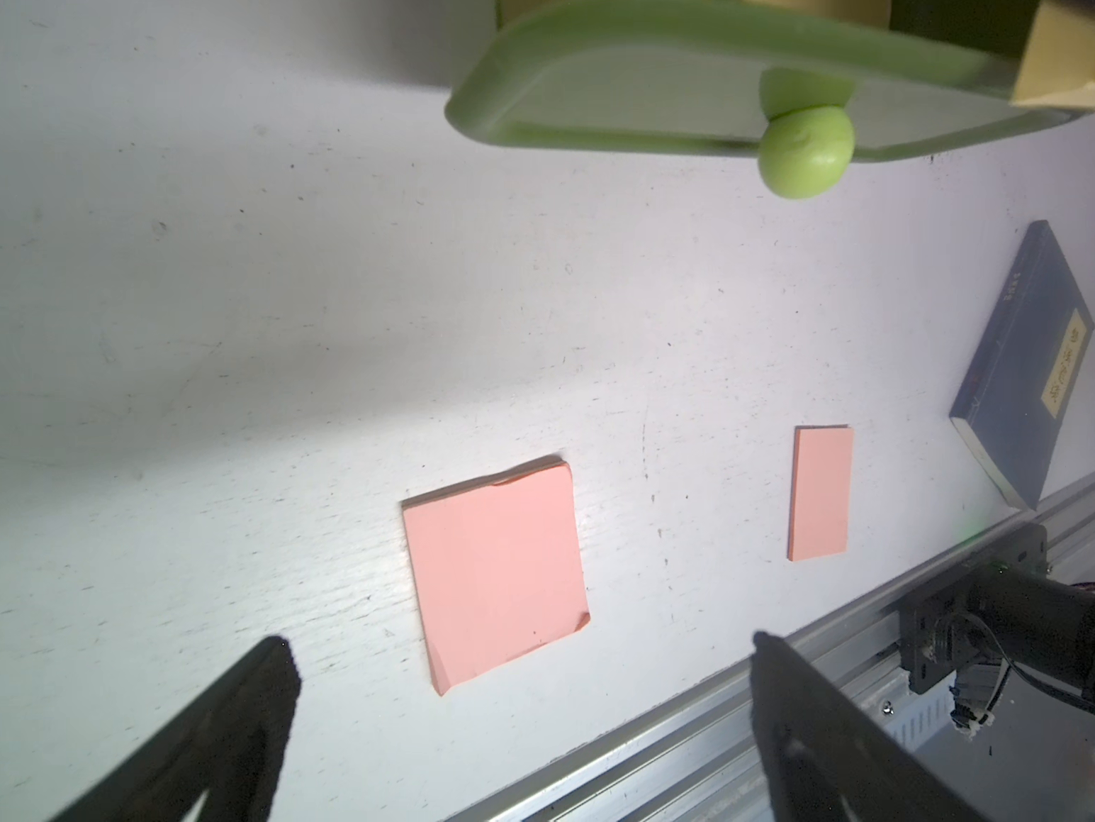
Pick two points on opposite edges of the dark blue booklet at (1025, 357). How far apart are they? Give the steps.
Actual span ≈ 19.6 cm
Edge pixels: (989, 475), (1060, 248)
Span in pixels = sqrt((1060 - 989)^2 + (475 - 248)^2) = 238 px
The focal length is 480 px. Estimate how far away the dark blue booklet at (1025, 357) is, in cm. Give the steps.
Depth = focal length * actual span / span in pixels = 480 * 19.6 / 238 = 39.5 cm
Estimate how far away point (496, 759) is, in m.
0.222
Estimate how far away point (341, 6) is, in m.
0.176
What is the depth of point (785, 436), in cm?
28.9
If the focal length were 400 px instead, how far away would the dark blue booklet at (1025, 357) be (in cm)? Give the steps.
Depth = focal length * actual span / span in pixels = 400 * 19.6 / 238 = 32.9 cm
